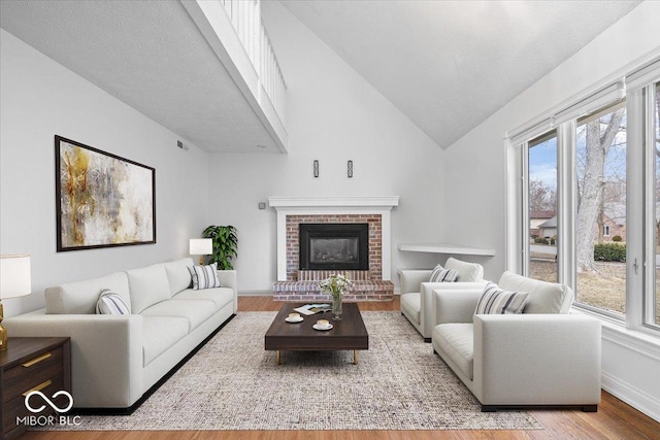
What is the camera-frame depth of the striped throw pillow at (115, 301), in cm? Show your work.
Opposite edges: (95, 308), (130, 308)
True size across the view ≈ 26.5 cm
Apparent size = 130 - 95 = 35 px
Focal length ≈ 390 px
Depth = focal length * true size / apparent size = 390 * 26.5 / 35 = 295.3 cm
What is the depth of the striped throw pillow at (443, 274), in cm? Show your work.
Opposite edges: (430, 275), (458, 276)
True size across the view ≈ 33.3 cm
Apparent size = sqrt((458 - 430)^2 + (276 - 275)^2) = 28 px
Depth = focal length * true size / apparent size = 390 * 33.3 / 28 = 463.8 cm
